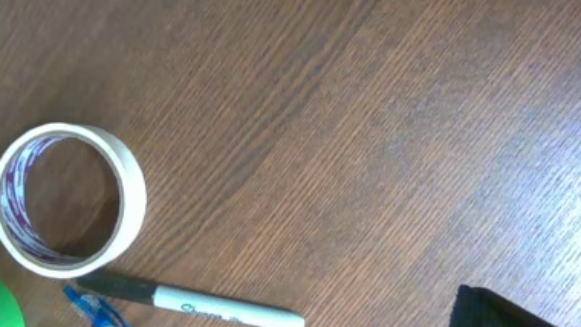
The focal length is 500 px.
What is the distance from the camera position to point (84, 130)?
271 millimetres

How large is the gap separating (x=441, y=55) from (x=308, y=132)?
0.276 ft

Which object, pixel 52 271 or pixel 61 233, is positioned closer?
pixel 52 271

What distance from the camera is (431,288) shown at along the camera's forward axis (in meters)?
0.289

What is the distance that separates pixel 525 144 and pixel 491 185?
0.092ft

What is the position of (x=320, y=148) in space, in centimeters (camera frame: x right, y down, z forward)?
(1.6, -0.9, 28.9)

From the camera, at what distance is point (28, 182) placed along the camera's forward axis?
0.300m

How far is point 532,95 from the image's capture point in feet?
0.926

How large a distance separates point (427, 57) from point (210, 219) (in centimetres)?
15.4

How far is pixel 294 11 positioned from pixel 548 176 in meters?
0.163

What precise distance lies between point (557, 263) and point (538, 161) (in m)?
0.054

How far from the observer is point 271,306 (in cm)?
29.4

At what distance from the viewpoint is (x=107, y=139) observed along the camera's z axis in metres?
0.278

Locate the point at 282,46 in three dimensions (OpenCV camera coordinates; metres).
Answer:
(-0.006, -0.069, 0.289)

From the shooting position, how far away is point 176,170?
0.966 feet

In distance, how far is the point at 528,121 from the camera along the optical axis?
283 millimetres

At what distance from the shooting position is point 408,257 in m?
0.289

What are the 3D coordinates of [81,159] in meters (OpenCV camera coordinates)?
(-0.131, -0.002, 0.298)
